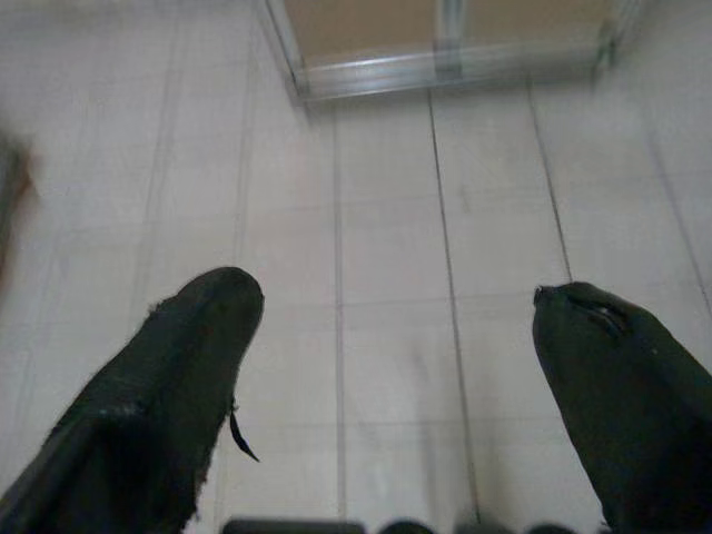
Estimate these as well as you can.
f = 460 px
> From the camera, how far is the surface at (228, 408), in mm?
roughly 86 millimetres
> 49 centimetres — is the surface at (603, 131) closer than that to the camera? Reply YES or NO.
NO
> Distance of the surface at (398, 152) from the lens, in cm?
roughly 85.4 centimetres
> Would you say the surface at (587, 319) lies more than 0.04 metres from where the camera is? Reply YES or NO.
YES
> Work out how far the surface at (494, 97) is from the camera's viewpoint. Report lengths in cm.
roughly 85.9 centimetres
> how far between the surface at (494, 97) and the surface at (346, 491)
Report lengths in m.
roughly 0.741 metres
